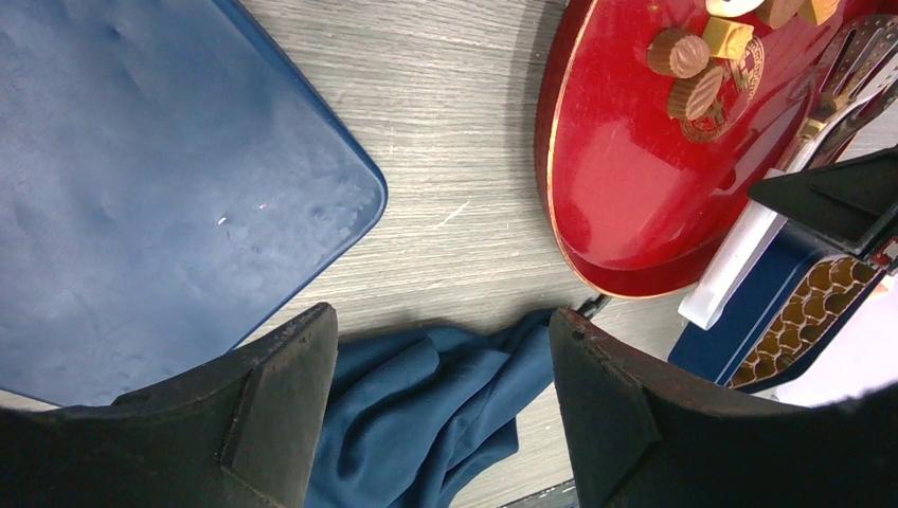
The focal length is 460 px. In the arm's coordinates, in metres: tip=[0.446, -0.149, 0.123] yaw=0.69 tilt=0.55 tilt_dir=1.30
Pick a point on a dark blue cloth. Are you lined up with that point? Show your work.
Dark blue cloth: at (434, 386)
Where the gripper would land: (356, 200)
Gap right in the image ≈ 0.031 m
Gap up in the image ≈ -0.128 m
Image right, in the arm's axes = (cos(yaw), sin(yaw)) = (cos(0.69), sin(0.69)) = (0.771, 0.637)
Image up, in the arm's axes = (-sin(yaw), cos(yaw)) = (-0.637, 0.771)
Move = gap right × image right + gap up × image up = 0.031 × (0.771, 0.637) + (-0.128) × (-0.637, 0.771) = (0.105, -0.079) m
Goal = tip + move = (0.446, -0.149) + (0.105, -0.079) = (0.551, -0.228) m
Length of the move = √(0.105² + (-0.079)²) = 0.131 m
Lined up (within 0.02 m)? 0.131 ≥ 0.02, so no
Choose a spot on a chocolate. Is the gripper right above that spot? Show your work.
Chocolate: at (678, 57)
Where the gripper would land: (356, 200)
Gap right in the image ≈ 0.179 m
Gap up in the image ≈ 0.055 m
Image right, in the arm's axes = (cos(yaw), sin(yaw)) = (cos(0.69), sin(0.69)) = (0.771, 0.637)
Image up, in the arm's axes = (-sin(yaw), cos(yaw)) = (-0.637, 0.771)
Move = gap right × image right + gap up × image up = 0.179 × (0.771, 0.637) + 0.055 × (-0.637, 0.771) = (0.103, 0.156) m
Goal = tip + move = (0.446, -0.149) + (0.103, 0.156) = (0.549, 0.007) m
Length of the move = √(0.103² + 0.156²) = 0.187 m
Lined up (within 0.02 m)? 0.187 ≥ 0.02, so no
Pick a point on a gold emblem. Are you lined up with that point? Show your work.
Gold emblem: at (702, 129)
Where the gripper would land: (356, 200)
Gap right in the image ≈ 0.240 m
Gap up in the image ≈ 0.003 m
Image right, in the arm's axes = (cos(yaw), sin(yaw)) = (cos(0.69), sin(0.69)) = (0.771, 0.637)
Image up, in the arm's axes = (-sin(yaw), cos(yaw)) = (-0.637, 0.771)
Move = gap right × image right + gap up × image up = 0.240 × (0.771, 0.637) + 0.003 × (-0.637, 0.771) = (0.183, 0.155) m
Goal = tip + move = (0.446, -0.149) + (0.183, 0.155) = (0.629, 0.006) m
Length of the move = √(0.183² + 0.155²) = 0.240 m
Lined up (within 0.02 m)? 0.240 ≥ 0.02, so no
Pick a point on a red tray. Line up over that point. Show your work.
Red tray: at (646, 175)
Where the gripper would land: (356, 200)
Gap right in the image ≈ 0.201 m
Gap up in the image ≈ -0.025 m, ignoring height (the point only appears above the landing spot because of the viewpoint)
Image right, in the arm's axes = (cos(yaw), sin(yaw)) = (cos(0.69), sin(0.69)) = (0.771, 0.637)
Image up, in the arm's axes = (-sin(yaw), cos(yaw)) = (-0.637, 0.771)
Move = gap right × image right + gap up × image up = 0.201 × (0.771, 0.637) + (-0.025) × (-0.637, 0.771) = (0.171, 0.109) m
Goal = tip + move = (0.446, -0.149) + (0.171, 0.109) = (0.617, -0.040) m
Length of the move = √(0.171² + 0.109²) = 0.203 m
Lined up to begin with (within 0.02 m)? 0.203 ≥ 0.02, so no
